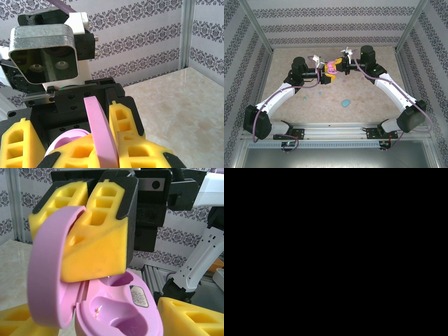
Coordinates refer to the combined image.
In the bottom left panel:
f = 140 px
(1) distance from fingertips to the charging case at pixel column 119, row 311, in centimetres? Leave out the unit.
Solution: 2.7
